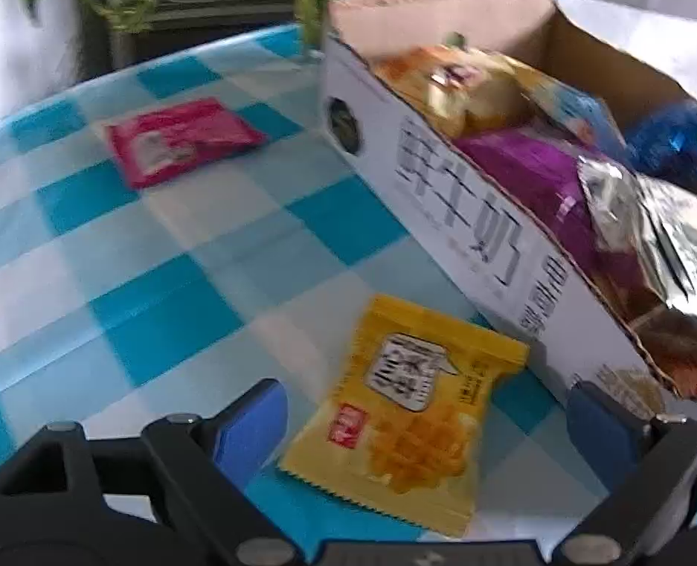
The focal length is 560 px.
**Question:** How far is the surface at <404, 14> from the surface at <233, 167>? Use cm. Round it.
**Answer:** 13 centimetres

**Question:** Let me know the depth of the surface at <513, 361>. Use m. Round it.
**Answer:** 0.21 metres

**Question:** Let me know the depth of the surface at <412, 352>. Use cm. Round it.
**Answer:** 22 centimetres

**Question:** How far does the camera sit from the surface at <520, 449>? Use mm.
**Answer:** 207 millimetres

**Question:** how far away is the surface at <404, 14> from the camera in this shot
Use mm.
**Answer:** 299 millimetres

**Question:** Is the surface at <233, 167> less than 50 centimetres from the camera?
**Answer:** Yes

